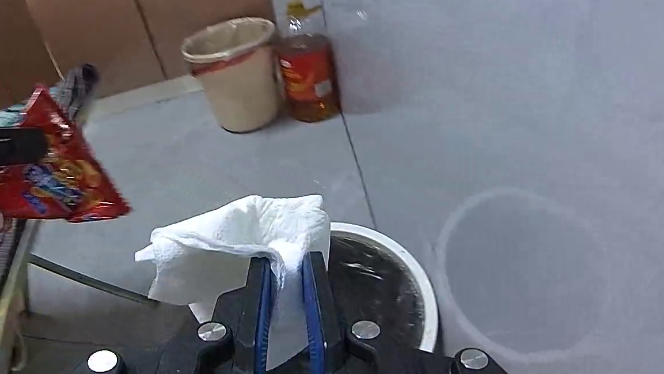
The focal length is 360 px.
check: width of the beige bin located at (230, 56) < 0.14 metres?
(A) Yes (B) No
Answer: (B) No
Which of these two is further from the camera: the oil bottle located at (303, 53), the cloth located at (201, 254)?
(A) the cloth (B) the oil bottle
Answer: (B) the oil bottle
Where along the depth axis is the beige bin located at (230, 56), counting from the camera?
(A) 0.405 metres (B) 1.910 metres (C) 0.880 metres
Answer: (C) 0.880 metres
